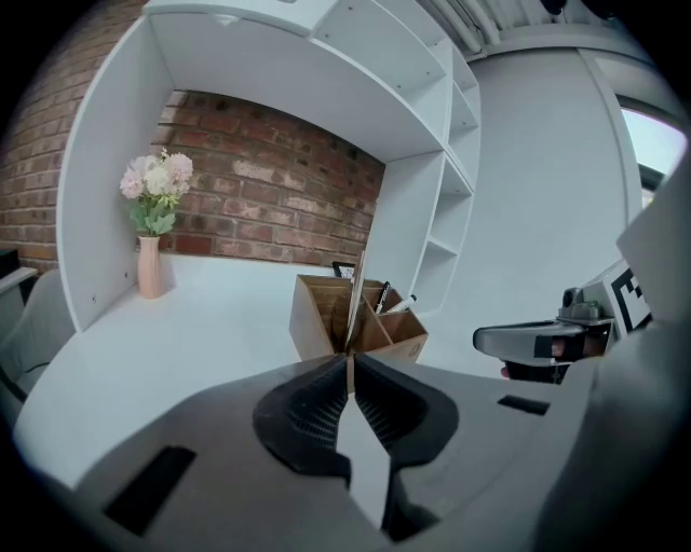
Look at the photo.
In camera coordinates, the surface at (370, 265) has a depth of 56.7 centimeters.
Of the surface at (428, 354) and the surface at (402, 336), the more remote from the camera is the surface at (428, 354).
The surface at (389, 274) appears at a camera distance of 49.8 centimeters.
Of the surface at (337, 254) and the surface at (339, 184), the more distant from the viewpoint is the surface at (337, 254).
The direct distance between the surface at (402, 336) and the surface at (389, 274) works out to 23.9 centimeters.
In camera coordinates, the surface at (464, 326) has a depth of 54.4 centimeters.
